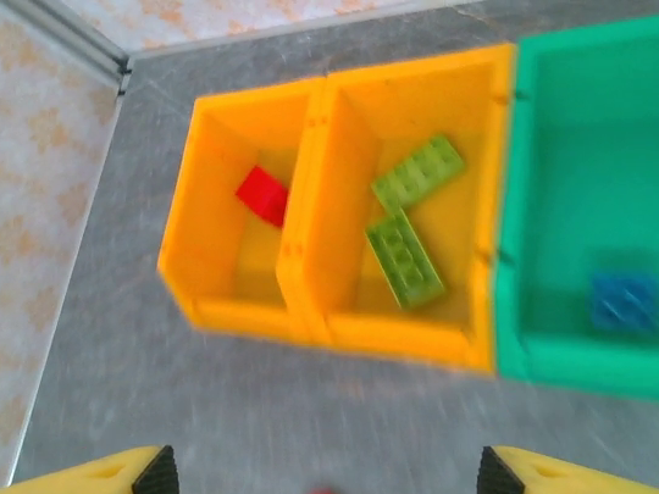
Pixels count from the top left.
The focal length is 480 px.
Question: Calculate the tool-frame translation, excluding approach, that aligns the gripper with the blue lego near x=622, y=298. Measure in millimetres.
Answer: Right: 159 mm; down: 43 mm.

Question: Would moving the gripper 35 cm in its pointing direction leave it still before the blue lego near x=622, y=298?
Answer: Nope.

